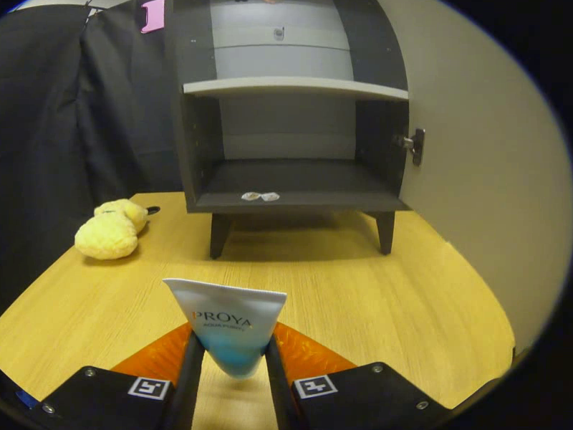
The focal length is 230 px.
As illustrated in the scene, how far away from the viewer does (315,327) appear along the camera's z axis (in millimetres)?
276

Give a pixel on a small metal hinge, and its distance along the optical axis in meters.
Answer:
(415, 145), 0.293 meters

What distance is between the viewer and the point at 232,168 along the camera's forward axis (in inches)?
20.08

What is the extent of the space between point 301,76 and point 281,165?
0.268 metres

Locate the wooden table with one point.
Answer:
[381,300]

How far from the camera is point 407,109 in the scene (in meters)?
0.290

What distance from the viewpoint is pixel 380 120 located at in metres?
0.399

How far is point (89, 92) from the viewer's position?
567 mm

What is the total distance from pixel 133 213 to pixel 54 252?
1.714 ft

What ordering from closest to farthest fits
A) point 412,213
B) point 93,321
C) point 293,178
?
point 93,321, point 293,178, point 412,213

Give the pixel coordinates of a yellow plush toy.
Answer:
[110,231]

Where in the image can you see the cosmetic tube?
(228,318)

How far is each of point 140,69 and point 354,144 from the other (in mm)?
832

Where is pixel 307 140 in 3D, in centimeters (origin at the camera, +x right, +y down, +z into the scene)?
(5.9, -21.0, 55.5)

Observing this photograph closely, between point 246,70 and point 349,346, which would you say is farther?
point 246,70

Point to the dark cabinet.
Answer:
(291, 92)

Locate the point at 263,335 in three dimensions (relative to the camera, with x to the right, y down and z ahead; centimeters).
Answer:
(-0.9, 6.9, 10.3)

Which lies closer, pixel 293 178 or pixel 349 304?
pixel 349 304

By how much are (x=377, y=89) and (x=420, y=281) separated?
1.174ft

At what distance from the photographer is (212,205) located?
1.150 feet

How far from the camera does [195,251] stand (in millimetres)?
429

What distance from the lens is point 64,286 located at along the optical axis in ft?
0.922
